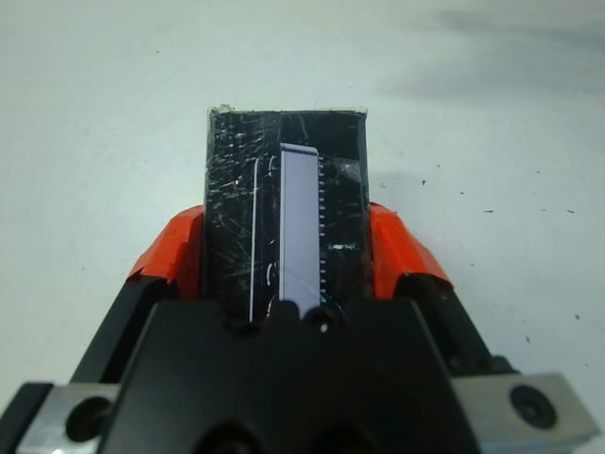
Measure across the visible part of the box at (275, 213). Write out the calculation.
Physical size ≈ 5.8 cm
Edge pixels: (205, 213), (368, 213)
Size in pixels = 368 - 205 = 163 px
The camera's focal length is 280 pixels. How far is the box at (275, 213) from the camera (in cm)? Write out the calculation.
Depth = focal length · physical size / size in pixels = 280 · 5.8 / 163 = 10.0 cm
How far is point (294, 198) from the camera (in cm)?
10.0
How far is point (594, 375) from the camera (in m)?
0.090
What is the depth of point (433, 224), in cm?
11.9
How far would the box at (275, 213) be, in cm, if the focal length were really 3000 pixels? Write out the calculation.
Depth = focal length · physical size / size in pixels = 3000 · 5.8 / 163 = 106.7 cm
